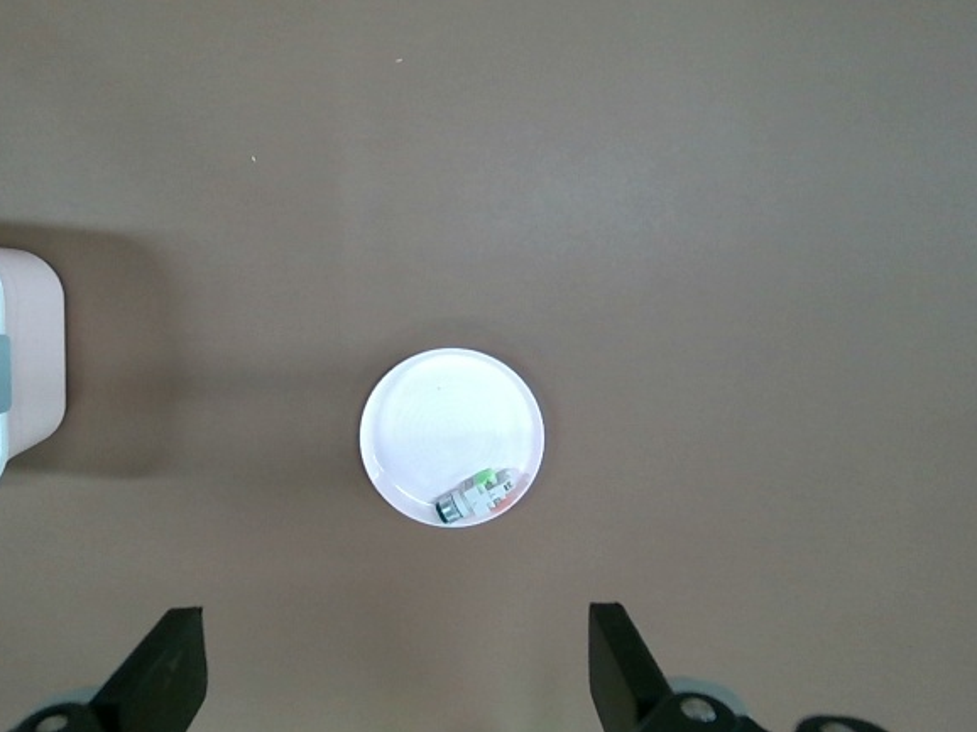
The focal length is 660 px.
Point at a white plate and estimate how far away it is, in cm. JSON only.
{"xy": [436, 411], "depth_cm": 66.5}
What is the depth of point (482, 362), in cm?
64.9
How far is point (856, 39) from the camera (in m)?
0.599
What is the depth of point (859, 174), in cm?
61.9
